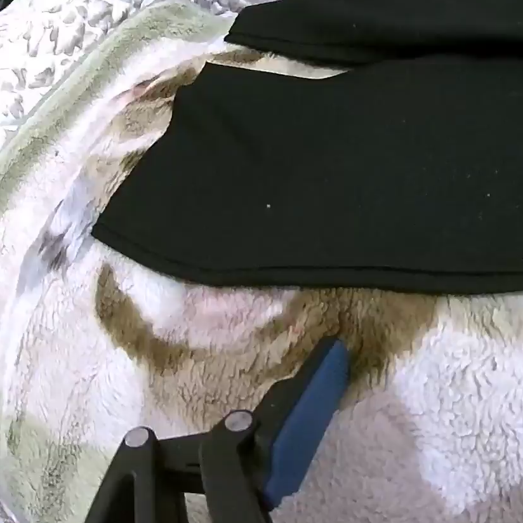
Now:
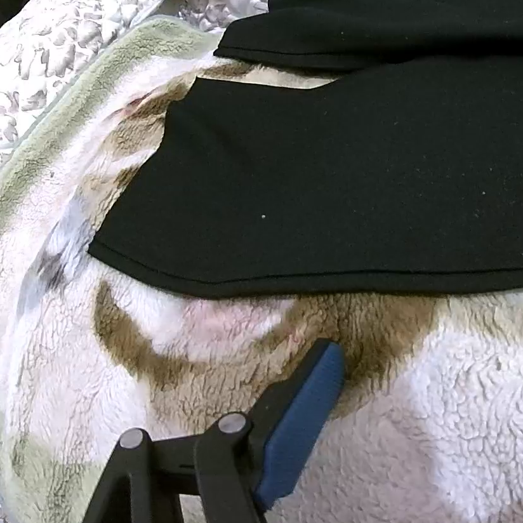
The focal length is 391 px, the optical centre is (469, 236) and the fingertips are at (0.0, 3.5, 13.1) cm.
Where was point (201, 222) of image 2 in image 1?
[207, 208]
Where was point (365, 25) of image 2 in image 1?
[377, 19]
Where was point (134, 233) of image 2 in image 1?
[138, 217]
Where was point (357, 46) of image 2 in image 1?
[368, 39]
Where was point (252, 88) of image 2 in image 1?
[262, 76]
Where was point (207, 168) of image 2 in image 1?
[215, 154]
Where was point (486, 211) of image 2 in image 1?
[490, 213]
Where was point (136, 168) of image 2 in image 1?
[143, 151]
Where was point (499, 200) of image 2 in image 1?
[503, 204]
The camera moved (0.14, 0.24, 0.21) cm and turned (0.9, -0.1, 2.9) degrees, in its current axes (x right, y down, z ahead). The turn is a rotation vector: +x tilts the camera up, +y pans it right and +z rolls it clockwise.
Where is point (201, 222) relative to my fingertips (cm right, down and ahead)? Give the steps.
Match in image 1: (207, 208)
Lens distortion: too large to triangulate
Estimated depth ≈ 14.8 cm
Right of the camera ≈ -12.3 cm
Down from the camera ≈ -0.6 cm
Offset = (right, down, depth) − fingertips = (-12.3, -0.6, 14.8) − (0.0, 3.5, 13.1) = (-12.3, -4.1, 1.7) cm
Between the fingers? no
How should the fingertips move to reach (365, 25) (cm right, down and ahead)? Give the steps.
Match in image 1: (377, 19)
Lens distortion: too large to triangulate
Estimated depth ≈ 23.3 cm
Right of the camera ≈ -7.2 cm
Down from the camera ≈ -14.4 cm
Offset = (right, down, depth) − fingertips = (-7.2, -14.4, 23.3) − (0.0, 3.5, 13.1) = (-7.2, -17.9, 10.2) cm
Between the fingers? no
